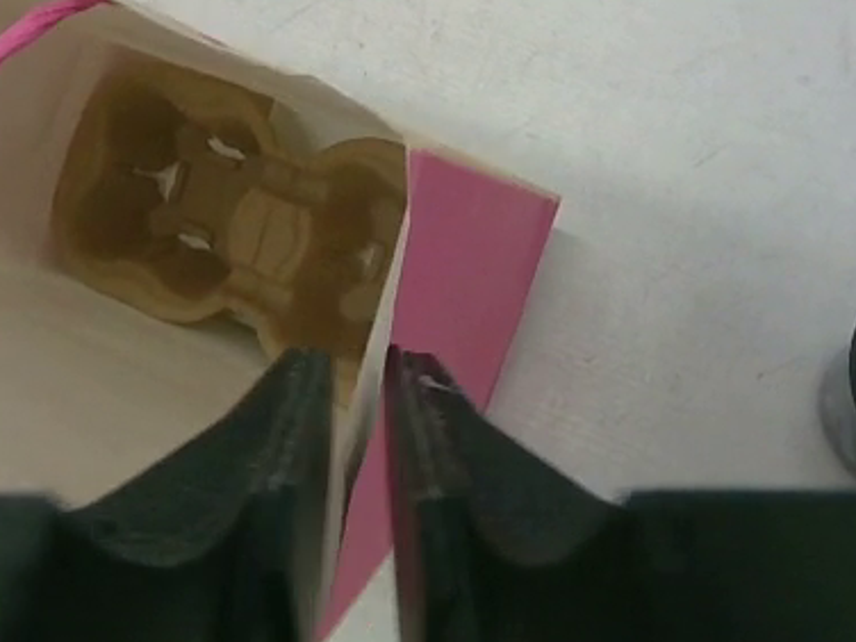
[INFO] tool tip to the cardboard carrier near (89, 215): 255mm
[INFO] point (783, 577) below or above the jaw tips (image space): below
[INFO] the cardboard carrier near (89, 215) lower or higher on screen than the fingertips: higher
